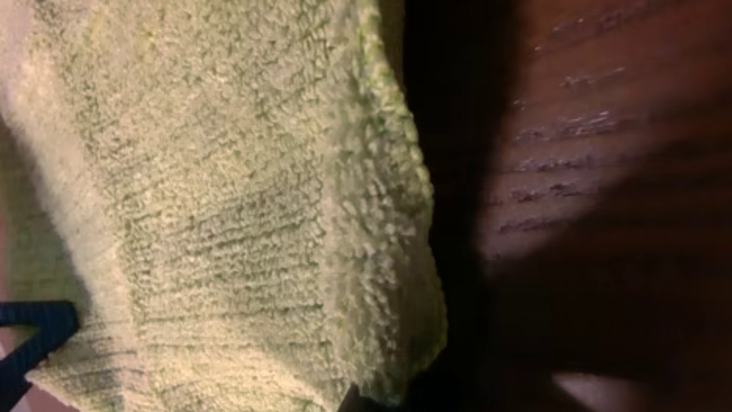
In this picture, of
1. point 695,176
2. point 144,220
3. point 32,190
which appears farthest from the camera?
point 32,190

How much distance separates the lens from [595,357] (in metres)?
0.062

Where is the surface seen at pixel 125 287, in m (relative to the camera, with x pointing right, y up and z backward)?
(-0.082, -0.028, -0.178)

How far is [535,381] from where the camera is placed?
7.0 cm

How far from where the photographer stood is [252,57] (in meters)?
0.093

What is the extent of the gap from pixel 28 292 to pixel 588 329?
27.8cm

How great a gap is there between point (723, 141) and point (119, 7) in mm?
126

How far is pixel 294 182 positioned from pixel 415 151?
0.033m

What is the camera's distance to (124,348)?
0.200 meters

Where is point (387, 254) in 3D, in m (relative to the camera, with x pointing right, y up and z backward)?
(0.003, -0.007, -0.074)

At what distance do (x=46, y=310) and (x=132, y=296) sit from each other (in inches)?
3.60

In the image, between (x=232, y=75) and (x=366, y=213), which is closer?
(x=366, y=213)

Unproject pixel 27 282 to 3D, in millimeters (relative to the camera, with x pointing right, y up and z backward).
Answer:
(-167, -38, -259)

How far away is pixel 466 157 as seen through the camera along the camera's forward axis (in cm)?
6.7

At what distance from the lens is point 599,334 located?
0.200 feet

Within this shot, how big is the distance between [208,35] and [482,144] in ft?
0.207

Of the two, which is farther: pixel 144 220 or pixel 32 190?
pixel 32 190

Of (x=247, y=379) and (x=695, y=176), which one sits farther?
(x=247, y=379)

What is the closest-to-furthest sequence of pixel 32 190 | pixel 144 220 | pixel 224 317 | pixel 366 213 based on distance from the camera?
pixel 366 213 → pixel 224 317 → pixel 144 220 → pixel 32 190

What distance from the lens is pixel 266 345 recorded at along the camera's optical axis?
115mm

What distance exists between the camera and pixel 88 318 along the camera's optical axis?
225 mm

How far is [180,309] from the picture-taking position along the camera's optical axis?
14.7 centimetres
